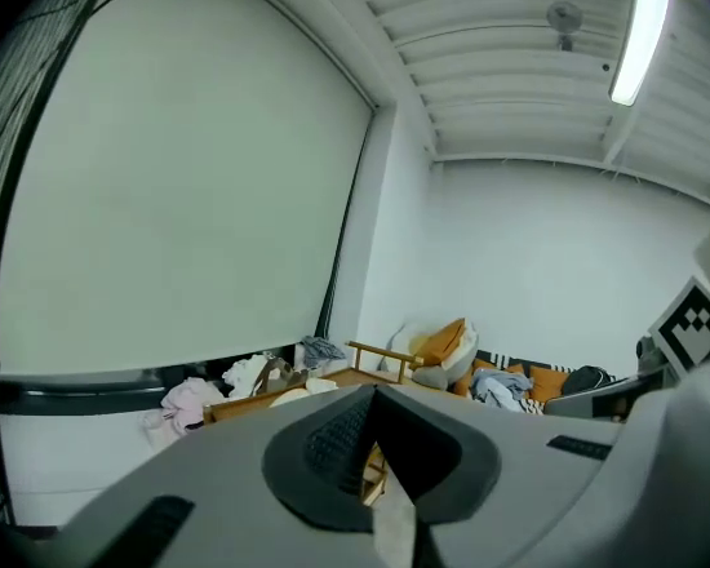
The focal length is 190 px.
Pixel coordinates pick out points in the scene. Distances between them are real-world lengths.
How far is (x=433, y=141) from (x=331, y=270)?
1881 millimetres

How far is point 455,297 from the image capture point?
5.922 ft

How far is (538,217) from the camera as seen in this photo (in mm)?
1397

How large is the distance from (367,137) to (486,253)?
1.53 m

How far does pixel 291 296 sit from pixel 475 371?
1.52 m

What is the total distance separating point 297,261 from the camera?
108.6 centimetres

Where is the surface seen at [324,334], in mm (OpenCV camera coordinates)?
(-213, 352, 1316)

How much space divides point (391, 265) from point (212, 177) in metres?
1.22

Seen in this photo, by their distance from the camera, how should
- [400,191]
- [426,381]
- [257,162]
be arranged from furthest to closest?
[400,191] > [426,381] > [257,162]

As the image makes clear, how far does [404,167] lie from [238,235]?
1374 mm

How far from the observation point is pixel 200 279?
0.68m

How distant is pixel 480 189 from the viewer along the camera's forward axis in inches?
69.53

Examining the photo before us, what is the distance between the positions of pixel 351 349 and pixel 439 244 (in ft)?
4.84

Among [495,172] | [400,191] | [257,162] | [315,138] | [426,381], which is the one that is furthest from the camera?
[495,172]

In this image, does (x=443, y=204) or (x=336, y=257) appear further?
(x=443, y=204)

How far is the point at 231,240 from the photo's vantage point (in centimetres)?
76.3

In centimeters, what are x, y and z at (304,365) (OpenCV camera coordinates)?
(-31.6, 49.6, 112.0)

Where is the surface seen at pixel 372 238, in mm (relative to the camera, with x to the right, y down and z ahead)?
(108, -294, 1220)

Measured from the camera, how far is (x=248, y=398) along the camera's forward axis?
0.50 meters

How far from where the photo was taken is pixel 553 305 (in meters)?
1.25

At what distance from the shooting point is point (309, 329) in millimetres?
1265

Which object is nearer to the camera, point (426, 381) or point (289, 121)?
point (289, 121)

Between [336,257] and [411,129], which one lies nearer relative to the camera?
[336,257]
